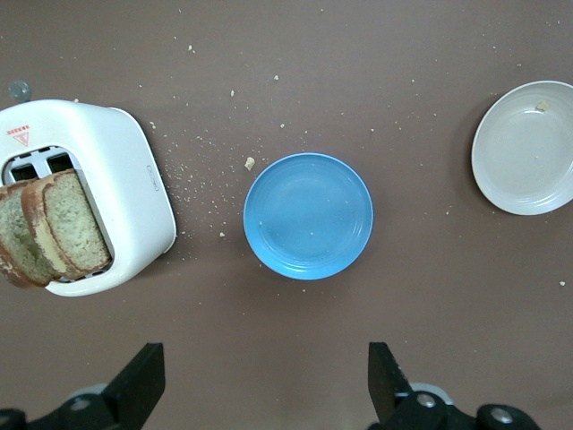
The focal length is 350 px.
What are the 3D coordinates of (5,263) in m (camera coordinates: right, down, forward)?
(-0.264, 0.042, 0.320)

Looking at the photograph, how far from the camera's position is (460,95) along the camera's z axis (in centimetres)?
51.9

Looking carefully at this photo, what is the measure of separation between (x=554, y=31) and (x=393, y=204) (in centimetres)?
33.7

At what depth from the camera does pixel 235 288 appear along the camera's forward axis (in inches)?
22.70

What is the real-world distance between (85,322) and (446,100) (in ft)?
2.249

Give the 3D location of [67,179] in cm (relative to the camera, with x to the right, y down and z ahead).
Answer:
(-23.2, -4.1, 35.9)

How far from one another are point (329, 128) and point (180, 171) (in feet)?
0.777

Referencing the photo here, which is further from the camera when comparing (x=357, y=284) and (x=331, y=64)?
(x=357, y=284)

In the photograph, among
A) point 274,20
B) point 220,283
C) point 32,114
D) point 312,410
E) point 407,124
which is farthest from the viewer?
point 312,410

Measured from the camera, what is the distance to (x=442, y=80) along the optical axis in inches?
20.23

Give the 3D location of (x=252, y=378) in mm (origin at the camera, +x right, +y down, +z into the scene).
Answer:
(-67, 284, 614)

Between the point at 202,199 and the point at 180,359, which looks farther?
the point at 180,359

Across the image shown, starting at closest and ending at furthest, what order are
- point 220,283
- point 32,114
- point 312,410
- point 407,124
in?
1. point 32,114
2. point 407,124
3. point 220,283
4. point 312,410

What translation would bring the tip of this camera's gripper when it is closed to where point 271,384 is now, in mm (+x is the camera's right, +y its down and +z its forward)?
(-21, 234, 453)

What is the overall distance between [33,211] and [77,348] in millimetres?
392

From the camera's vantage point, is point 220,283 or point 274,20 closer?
point 274,20

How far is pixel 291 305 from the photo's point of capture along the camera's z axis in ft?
1.920

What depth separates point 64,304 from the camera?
1.891ft

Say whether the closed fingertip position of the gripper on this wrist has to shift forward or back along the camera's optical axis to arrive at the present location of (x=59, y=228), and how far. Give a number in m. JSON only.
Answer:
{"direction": "forward", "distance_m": 0.167}

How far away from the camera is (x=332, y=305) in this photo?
587mm

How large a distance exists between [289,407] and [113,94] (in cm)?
59.9

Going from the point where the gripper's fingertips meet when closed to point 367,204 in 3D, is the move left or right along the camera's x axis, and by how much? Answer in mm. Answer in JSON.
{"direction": "right", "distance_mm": 129}

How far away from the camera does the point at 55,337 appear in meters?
0.589

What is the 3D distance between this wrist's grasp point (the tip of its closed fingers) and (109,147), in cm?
34.0

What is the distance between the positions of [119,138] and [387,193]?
0.390 m

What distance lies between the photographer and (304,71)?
508 millimetres

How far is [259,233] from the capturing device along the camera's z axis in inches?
21.55
